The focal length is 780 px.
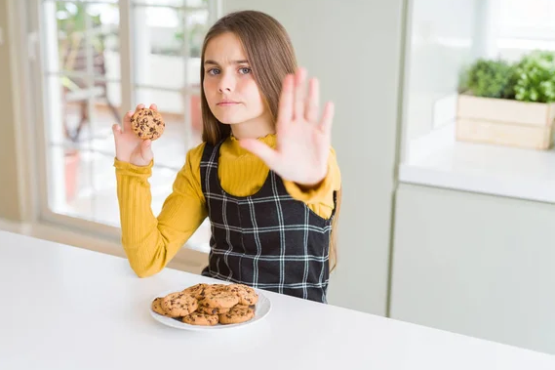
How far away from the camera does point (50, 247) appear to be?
1.72m

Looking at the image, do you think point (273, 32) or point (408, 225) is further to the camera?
point (408, 225)

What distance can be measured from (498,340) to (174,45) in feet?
18.9

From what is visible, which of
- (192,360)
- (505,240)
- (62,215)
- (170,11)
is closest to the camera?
(192,360)

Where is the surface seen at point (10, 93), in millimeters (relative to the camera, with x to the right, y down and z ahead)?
(-1253, -430, 3639)

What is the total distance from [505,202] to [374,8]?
0.73 metres

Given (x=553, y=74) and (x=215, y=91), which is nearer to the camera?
(x=215, y=91)

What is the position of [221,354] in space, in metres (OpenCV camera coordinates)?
(-0.09, 0.27, 1.22)

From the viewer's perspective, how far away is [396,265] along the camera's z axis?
2576 millimetres

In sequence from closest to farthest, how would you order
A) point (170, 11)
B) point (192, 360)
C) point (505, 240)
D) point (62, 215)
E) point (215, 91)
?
point (192, 360) → point (215, 91) → point (505, 240) → point (62, 215) → point (170, 11)

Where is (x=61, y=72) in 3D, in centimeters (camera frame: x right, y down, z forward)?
(-100, -52, 359)

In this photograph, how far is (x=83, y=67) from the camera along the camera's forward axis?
6690 mm

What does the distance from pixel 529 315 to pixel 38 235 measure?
2384 millimetres

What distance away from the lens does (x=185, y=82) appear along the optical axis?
321 cm

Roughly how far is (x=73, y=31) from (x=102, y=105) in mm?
1968

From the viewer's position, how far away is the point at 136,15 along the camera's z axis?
327 cm

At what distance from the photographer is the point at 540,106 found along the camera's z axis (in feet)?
8.74

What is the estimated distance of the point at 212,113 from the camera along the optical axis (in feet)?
5.85

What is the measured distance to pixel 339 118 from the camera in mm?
2595

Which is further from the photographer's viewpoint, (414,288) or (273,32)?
(414,288)

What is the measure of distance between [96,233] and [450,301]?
180 cm

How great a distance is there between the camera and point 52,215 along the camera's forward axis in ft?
12.3

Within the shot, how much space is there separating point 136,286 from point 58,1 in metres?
2.44
